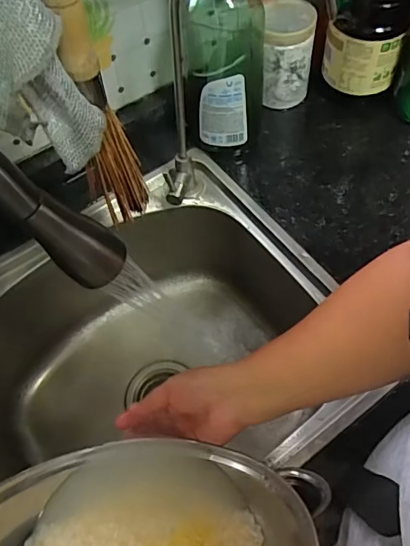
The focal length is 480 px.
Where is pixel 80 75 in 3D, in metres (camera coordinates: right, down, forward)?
(-0.091, -0.147, 0.361)

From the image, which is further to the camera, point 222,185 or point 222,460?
point 222,185

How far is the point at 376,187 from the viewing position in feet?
2.052

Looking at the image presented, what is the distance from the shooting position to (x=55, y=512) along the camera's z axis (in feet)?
1.441

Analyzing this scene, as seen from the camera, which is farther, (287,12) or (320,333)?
(287,12)

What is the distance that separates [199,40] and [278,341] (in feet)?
1.337

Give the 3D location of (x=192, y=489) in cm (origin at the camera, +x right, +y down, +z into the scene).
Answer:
(-1.1, 19.9, 44.8)

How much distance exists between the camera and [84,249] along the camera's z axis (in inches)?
14.62

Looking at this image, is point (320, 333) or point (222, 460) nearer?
point (320, 333)

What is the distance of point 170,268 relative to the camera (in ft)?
2.488

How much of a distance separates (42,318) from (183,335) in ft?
0.746

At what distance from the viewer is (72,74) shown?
1.173 feet

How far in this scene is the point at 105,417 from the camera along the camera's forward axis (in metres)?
0.684

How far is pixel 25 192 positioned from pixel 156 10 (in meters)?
0.375

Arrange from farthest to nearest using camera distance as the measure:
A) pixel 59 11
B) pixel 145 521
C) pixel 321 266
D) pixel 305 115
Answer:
pixel 305 115
pixel 321 266
pixel 145 521
pixel 59 11

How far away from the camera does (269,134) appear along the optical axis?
2.251 ft

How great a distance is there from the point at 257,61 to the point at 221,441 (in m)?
0.511

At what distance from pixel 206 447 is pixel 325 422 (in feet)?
0.397

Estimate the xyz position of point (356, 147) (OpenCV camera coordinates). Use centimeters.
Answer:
(21.1, -17.5, 66.3)

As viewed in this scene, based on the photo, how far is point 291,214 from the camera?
2.004ft

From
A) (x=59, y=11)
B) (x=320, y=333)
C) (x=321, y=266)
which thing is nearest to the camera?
(x=59, y=11)

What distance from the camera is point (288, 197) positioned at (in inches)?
24.58

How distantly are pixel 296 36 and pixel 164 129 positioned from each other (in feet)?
0.699
